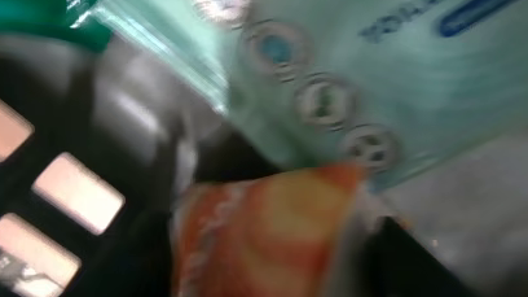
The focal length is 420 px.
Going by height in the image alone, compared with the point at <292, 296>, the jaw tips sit higher.
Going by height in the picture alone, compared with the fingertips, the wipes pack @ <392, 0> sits higher.
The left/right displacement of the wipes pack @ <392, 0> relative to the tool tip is 1 inch right.
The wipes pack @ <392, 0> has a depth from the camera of 3 inches.
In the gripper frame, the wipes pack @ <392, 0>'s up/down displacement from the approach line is 2 inches up.
